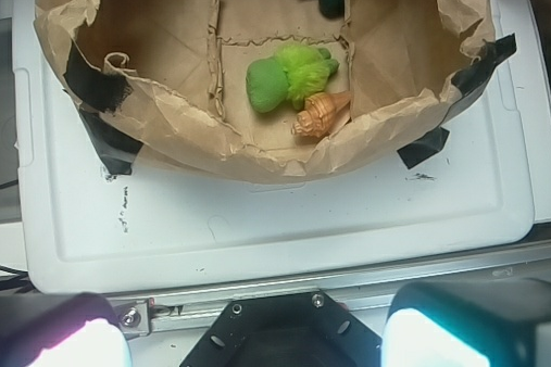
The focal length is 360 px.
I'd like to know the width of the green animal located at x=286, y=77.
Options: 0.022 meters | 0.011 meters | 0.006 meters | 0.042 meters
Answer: 0.042 meters
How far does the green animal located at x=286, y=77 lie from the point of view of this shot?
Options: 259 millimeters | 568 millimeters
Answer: 259 millimeters
